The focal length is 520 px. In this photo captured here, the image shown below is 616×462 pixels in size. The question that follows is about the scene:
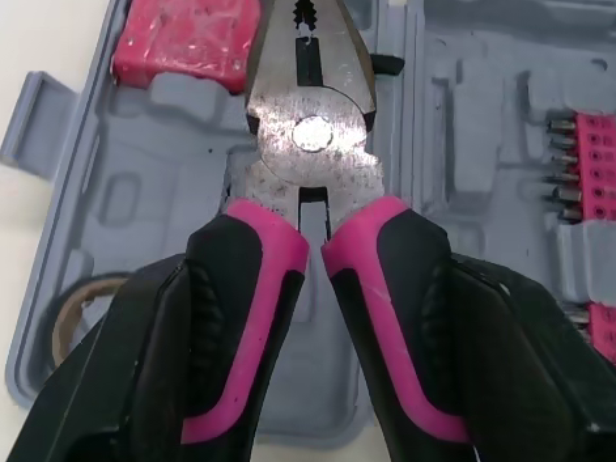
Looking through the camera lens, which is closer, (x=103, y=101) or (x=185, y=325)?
(x=185, y=325)

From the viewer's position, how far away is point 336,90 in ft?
0.360

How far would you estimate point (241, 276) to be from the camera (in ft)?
0.291

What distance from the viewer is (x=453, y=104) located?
0.209m

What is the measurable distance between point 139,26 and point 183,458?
18.4cm

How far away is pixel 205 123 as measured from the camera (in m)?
0.202

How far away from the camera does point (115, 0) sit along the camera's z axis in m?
0.214

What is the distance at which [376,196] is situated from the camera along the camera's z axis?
0.101m

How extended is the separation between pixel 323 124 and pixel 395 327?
4.6cm

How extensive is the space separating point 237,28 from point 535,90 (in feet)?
0.409

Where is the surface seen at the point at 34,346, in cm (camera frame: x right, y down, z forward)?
(-9.2, 3.9, 16.7)

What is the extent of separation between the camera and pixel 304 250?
0.321 feet

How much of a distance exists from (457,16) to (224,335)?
0.202 meters

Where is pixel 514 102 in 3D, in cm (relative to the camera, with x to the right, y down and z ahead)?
(8.7, -5.4, 21.9)

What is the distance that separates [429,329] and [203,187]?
0.127m

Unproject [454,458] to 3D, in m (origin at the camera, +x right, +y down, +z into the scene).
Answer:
(0.022, 0.034, 0.078)

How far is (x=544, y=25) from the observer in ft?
0.765

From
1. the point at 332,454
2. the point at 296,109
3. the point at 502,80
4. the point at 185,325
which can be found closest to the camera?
the point at 185,325

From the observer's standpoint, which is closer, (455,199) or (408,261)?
(408,261)

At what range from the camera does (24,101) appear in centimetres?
17.9

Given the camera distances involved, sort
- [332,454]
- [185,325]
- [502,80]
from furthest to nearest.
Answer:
[502,80] → [332,454] → [185,325]

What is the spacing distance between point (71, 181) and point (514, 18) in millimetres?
201

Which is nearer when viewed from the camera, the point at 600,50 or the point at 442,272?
the point at 442,272
